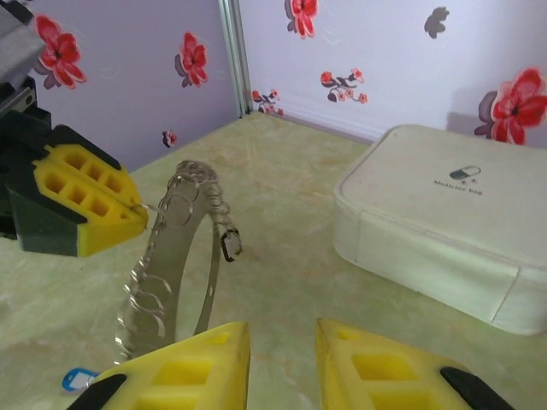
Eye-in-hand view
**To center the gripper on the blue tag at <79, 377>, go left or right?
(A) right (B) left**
B

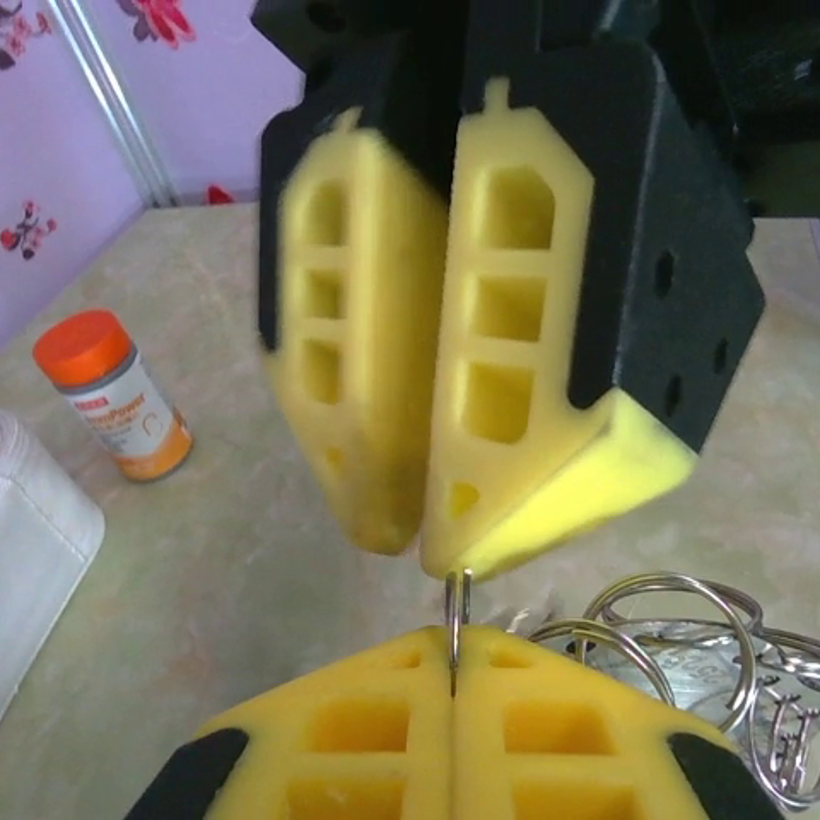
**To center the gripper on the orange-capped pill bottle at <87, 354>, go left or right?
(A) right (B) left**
B

